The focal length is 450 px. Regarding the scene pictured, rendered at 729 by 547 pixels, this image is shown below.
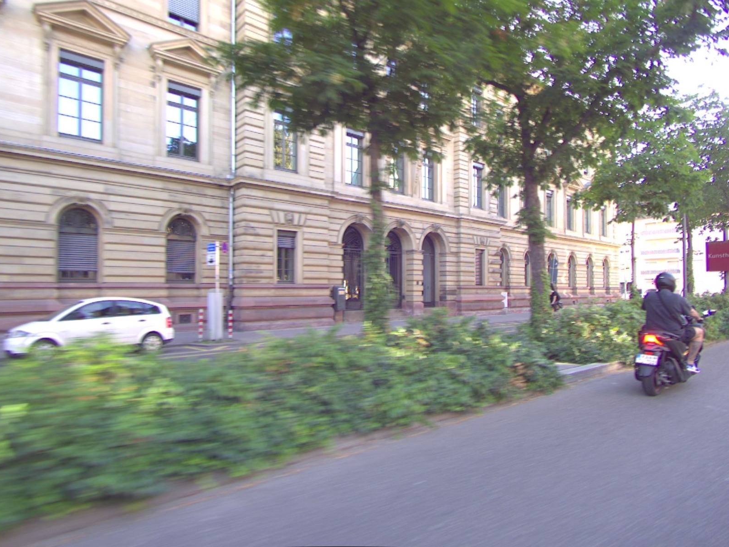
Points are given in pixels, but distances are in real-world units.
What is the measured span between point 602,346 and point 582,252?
3428 centimetres

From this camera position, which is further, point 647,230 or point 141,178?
point 647,230

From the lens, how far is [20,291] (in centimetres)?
1326

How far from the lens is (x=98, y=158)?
574 inches

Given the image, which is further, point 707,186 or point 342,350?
point 707,186

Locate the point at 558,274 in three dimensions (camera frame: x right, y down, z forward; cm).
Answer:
(1556, 9, 3686)

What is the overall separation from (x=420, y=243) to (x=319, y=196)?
31.3 feet

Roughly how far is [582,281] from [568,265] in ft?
7.50

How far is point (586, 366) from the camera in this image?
25.8 feet

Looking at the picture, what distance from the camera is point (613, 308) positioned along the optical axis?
10.5 metres

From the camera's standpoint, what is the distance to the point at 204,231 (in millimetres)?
17180

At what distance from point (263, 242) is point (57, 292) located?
7.23 metres

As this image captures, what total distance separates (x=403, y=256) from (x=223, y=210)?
10404 millimetres

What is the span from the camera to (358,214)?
21.4 m

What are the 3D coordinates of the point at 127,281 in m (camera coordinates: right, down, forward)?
(-8.26, 0.25, 15.27)

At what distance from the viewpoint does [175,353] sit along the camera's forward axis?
11.2 metres

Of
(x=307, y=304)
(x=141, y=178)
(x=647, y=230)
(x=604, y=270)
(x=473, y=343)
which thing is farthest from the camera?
(x=647, y=230)

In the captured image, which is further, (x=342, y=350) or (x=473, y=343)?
(x=473, y=343)

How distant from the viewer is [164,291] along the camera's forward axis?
1610 cm

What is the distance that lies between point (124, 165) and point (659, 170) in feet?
57.3

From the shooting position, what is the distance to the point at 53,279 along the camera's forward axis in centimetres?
1420

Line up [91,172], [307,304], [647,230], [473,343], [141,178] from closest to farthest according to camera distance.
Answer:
[473,343]
[91,172]
[141,178]
[307,304]
[647,230]

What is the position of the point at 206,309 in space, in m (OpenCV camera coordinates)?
(-5.28, 1.15, 14.76)
